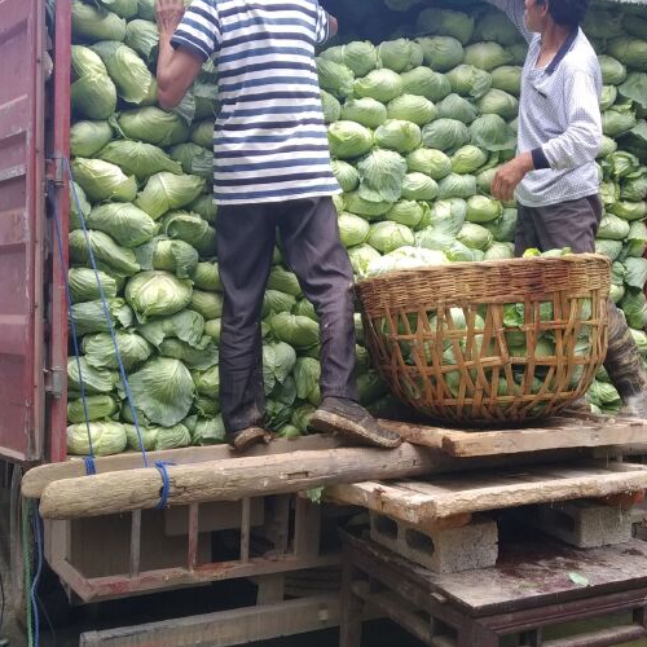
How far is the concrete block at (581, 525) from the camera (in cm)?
318.0
